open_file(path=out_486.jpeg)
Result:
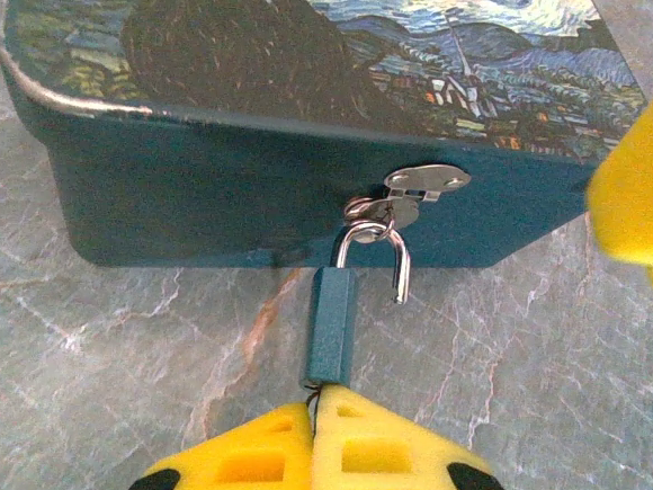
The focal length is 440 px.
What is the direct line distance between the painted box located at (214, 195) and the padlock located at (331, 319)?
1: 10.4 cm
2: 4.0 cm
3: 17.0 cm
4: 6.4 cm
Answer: 2
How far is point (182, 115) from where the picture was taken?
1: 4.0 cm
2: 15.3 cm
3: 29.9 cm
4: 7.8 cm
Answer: 4
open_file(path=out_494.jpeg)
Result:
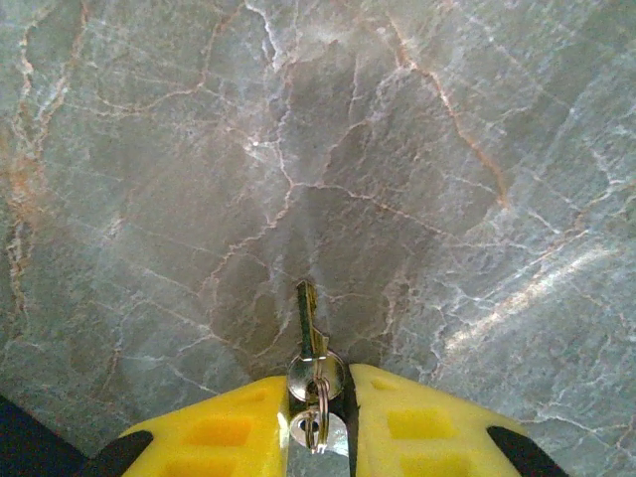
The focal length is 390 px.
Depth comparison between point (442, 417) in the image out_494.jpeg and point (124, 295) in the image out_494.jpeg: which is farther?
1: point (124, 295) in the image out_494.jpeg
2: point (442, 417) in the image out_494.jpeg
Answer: 1
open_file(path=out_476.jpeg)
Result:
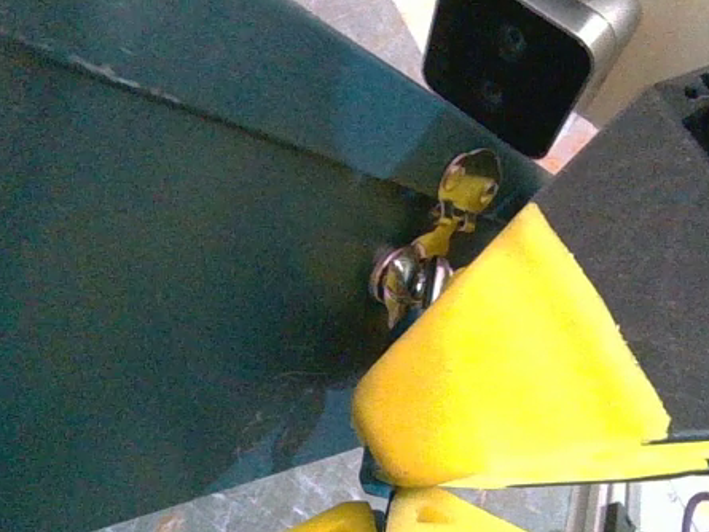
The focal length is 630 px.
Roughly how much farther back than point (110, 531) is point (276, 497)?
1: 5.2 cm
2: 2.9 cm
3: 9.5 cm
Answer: 1
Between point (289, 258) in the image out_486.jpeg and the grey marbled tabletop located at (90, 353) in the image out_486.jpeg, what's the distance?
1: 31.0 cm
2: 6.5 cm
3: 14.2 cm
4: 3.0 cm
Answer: 2
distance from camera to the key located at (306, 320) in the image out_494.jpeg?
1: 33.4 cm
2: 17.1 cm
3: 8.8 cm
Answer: 3
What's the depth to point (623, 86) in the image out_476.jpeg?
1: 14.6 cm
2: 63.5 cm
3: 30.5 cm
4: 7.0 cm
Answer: 1
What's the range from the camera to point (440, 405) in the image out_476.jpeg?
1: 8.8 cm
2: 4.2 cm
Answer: 1
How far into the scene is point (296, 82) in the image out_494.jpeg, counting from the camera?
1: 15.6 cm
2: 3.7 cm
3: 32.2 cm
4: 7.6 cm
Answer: 4
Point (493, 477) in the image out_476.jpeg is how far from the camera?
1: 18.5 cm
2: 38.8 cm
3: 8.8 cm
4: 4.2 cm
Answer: 3
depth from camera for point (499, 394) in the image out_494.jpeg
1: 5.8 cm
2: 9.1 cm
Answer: 2
